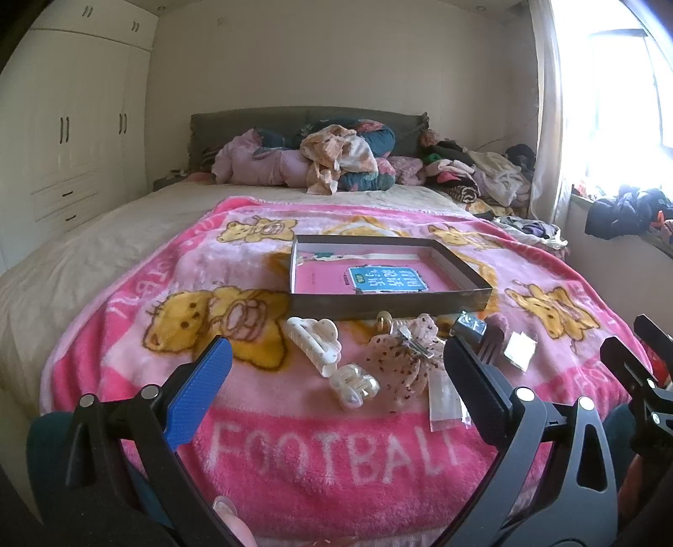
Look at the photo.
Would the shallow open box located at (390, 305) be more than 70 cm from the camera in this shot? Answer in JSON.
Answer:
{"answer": false}
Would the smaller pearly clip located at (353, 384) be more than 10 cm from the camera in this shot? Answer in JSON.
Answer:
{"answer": true}
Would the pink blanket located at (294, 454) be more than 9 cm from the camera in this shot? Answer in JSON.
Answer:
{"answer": true}
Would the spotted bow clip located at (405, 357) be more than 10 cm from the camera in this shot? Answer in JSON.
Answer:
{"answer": true}
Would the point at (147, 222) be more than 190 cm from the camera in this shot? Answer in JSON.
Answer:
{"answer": false}
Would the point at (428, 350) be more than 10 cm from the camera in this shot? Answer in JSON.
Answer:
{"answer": true}
